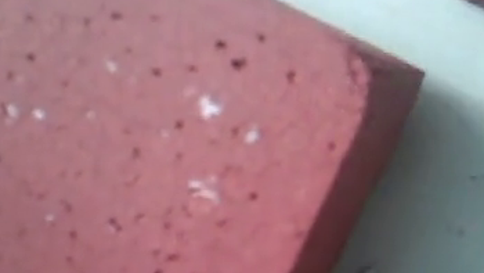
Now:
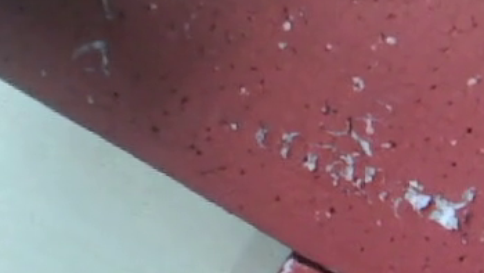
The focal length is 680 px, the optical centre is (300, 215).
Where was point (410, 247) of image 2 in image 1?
out of view
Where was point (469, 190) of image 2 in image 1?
out of view
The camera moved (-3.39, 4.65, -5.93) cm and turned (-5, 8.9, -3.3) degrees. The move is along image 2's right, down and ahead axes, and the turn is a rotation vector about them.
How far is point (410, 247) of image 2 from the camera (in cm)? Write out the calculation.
Same point in image 1: out of view, so can't triangulate
Depth ≈ 16.9 cm
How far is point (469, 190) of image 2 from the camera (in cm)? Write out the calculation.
Same point in image 1: out of view, so can't triangulate
Depth ≈ 16.6 cm
